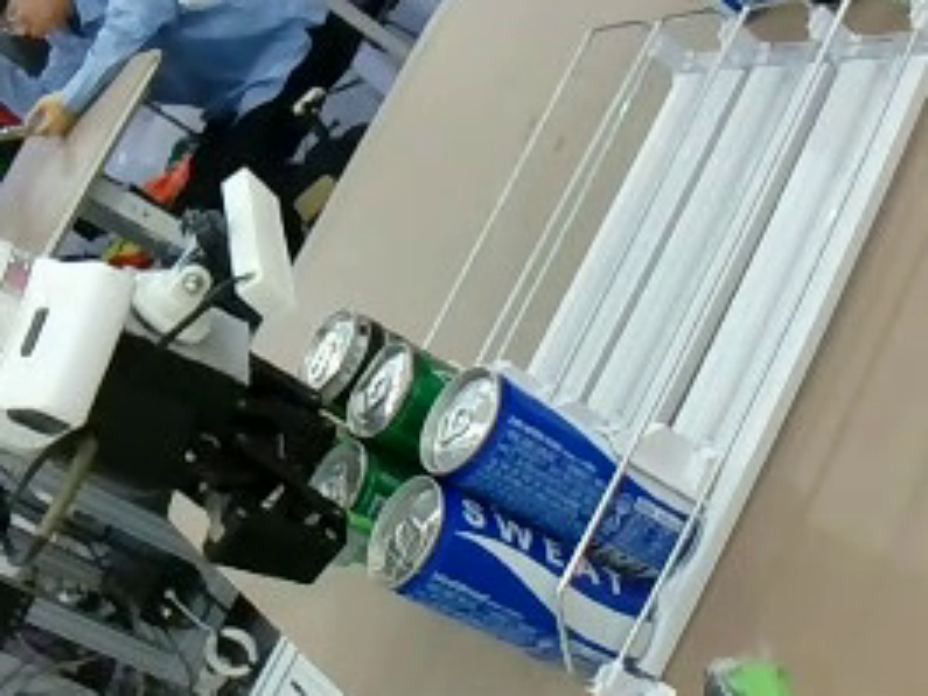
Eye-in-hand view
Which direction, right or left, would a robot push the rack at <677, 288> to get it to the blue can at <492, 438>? left
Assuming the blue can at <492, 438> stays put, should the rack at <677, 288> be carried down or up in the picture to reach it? down
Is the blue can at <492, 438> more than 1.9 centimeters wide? Yep
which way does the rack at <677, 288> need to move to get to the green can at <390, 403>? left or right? left
